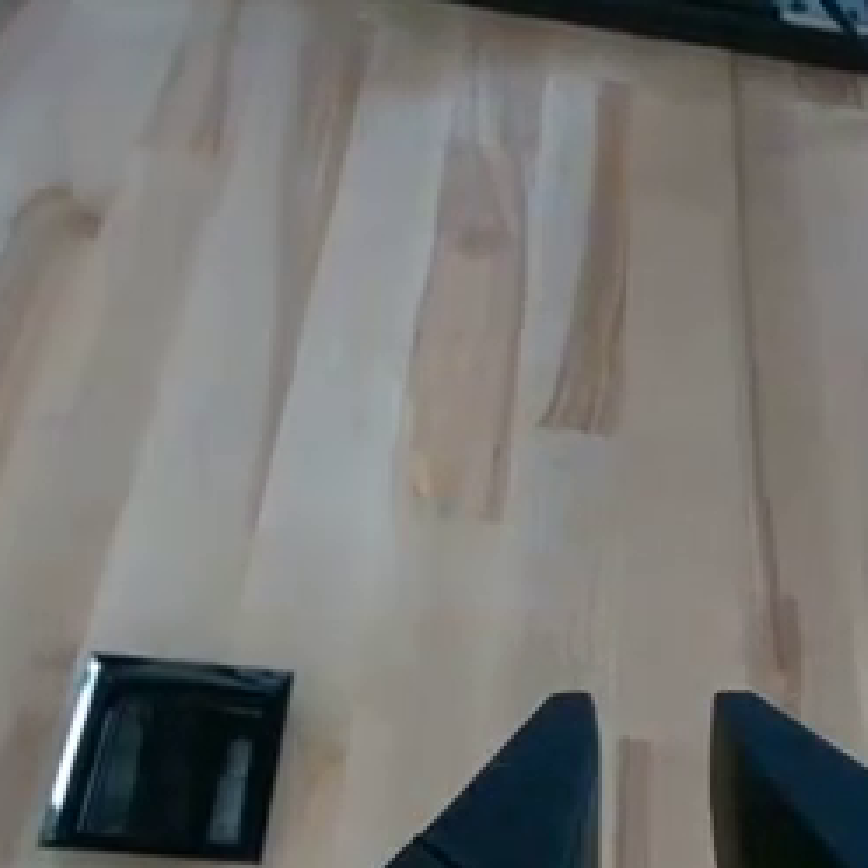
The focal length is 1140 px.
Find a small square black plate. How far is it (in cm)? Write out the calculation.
Position in the image: (169, 757)
Edges: (64, 748), (273, 768)
Size in pixels = √((273 - 64)² + (768 - 748)²) = 210 px
True size ≈ 6.1 cm
Distance from the camera = focal length · true size / size in pixels = 1140 · 6.1 / 210 = 33.1 cm
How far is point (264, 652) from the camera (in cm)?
37.6
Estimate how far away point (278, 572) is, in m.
0.39
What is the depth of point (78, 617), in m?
0.37
